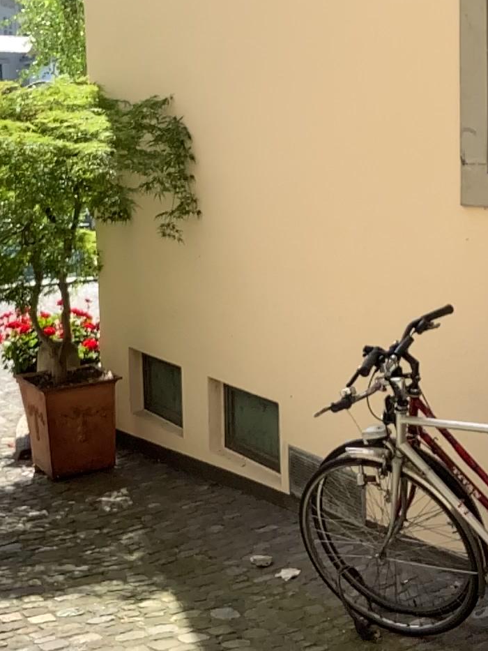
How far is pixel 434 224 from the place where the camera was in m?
4.29

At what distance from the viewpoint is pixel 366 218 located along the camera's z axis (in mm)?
4631

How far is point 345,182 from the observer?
4.72 m

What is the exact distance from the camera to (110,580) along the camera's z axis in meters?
4.60

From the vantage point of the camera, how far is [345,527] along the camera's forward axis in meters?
4.67

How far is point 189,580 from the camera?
15.0ft

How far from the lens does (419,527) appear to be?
14.9 ft

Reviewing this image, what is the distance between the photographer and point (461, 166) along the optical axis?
4.04 metres
